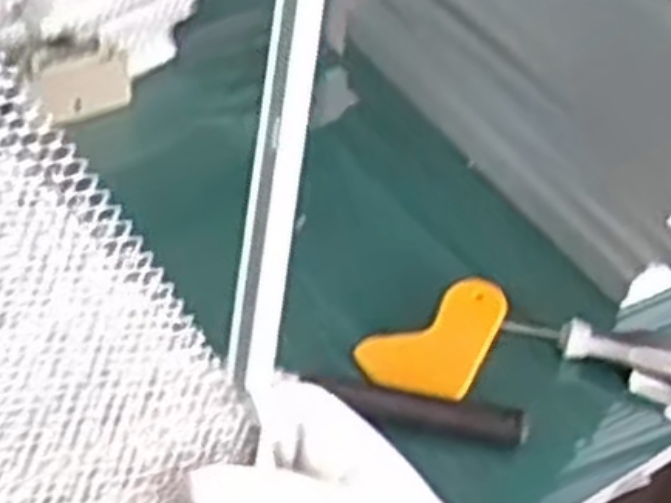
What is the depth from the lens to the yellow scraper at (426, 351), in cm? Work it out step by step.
Edges: (365, 379), (504, 294)
Real size across the line of sight ≈ 10.0 cm
Size in the image = sqrt((504 - 365)^2 + (379 - 294)^2) = 163 px
Focal length ≈ 1130 px
Depth = focal length * real size / size in the image = 1130 * 10.0 / 163 = 69.3 cm
